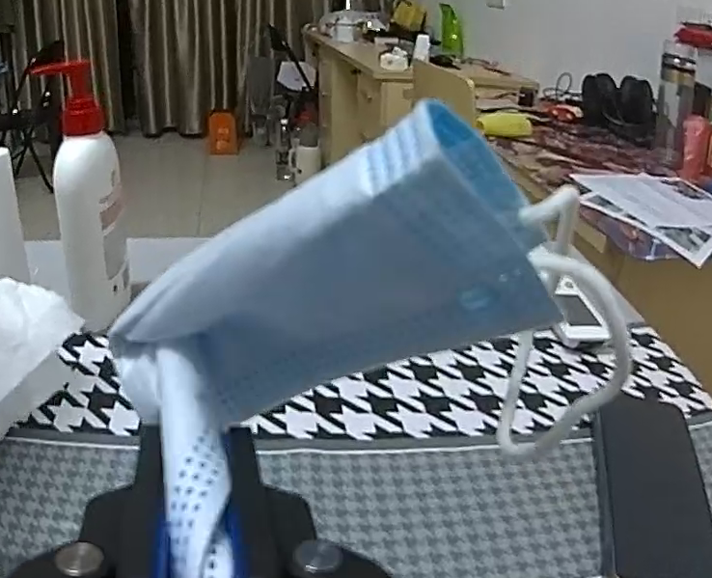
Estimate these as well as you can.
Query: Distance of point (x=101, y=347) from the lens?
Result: 397 mm.
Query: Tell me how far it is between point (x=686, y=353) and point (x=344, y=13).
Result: 2771 mm.
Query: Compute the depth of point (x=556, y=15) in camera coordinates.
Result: 1690 mm.
